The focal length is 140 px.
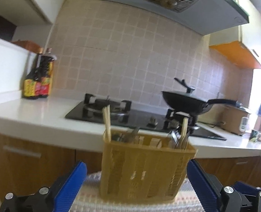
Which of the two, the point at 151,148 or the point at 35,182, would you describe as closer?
the point at 151,148

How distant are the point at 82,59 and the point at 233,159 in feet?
3.49

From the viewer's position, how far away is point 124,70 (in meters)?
0.93

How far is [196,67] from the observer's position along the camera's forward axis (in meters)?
1.04

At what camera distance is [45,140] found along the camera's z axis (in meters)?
0.31

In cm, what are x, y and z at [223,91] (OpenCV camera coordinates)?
(91.4, -17.9, 114.3)

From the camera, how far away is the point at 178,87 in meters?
1.03

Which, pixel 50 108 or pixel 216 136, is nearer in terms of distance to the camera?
pixel 50 108

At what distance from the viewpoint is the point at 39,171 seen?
324mm

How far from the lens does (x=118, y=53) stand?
89.9cm

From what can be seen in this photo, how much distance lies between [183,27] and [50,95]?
113.8 cm

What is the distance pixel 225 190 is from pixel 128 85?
0.92 m

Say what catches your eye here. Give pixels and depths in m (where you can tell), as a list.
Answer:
- white counter (24, 111): 0.378 m
- tan slotted utensil basket (144, 171): 0.237 m
- wok (189, 103): 0.635 m
- black gas hob (137, 117)

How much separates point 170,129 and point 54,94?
76.5cm

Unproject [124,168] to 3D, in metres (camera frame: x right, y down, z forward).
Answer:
(-0.012, 0.112, 0.233)

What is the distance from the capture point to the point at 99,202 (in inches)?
9.28

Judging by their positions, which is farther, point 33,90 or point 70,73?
point 70,73

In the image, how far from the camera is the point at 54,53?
0.80 m
